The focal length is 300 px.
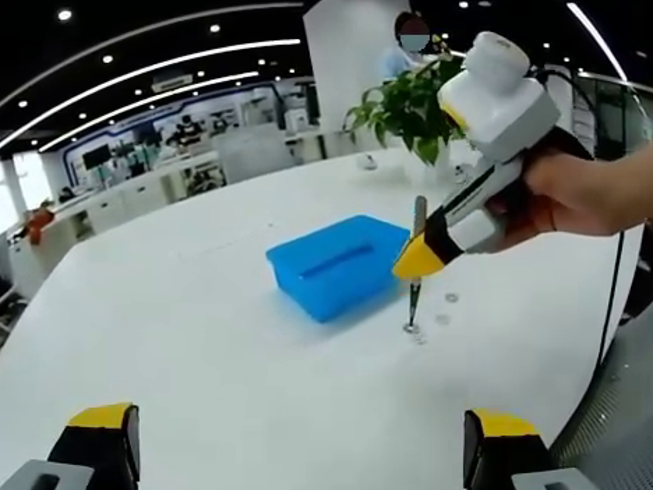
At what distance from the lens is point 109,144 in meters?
4.131

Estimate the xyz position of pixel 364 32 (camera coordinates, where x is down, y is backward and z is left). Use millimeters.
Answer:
(-2307, -2573, -459)

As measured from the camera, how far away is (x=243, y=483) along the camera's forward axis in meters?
0.158

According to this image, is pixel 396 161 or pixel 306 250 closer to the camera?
pixel 306 250

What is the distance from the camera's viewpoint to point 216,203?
869 millimetres

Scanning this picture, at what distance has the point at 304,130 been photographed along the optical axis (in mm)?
3518

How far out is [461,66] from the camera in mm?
584

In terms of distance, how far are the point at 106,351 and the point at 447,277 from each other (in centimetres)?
47.6

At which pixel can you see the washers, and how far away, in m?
[410,328], 0.293 m

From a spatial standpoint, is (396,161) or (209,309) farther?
(396,161)

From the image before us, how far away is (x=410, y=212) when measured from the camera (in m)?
0.577

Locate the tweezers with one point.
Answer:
[413, 298]

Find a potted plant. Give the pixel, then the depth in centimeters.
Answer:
(406, 108), 66.0 centimeters

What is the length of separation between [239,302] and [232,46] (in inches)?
192.31

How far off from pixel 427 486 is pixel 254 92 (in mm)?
5612

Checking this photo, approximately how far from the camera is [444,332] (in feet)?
0.914

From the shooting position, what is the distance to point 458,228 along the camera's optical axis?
7.17 inches

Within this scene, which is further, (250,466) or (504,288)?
(504,288)

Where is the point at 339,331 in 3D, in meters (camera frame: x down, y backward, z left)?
(0.092, -0.305, -0.015)

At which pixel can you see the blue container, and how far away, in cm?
(323, 298), 30.5 cm

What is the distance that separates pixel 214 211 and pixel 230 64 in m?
4.980
